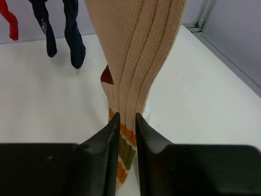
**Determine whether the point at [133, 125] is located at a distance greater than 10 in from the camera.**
no

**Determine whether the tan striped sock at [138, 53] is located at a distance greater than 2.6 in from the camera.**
yes

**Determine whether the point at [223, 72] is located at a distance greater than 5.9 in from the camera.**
yes

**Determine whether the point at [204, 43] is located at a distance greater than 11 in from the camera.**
yes

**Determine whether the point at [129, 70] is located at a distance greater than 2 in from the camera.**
yes

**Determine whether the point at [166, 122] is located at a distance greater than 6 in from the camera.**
yes

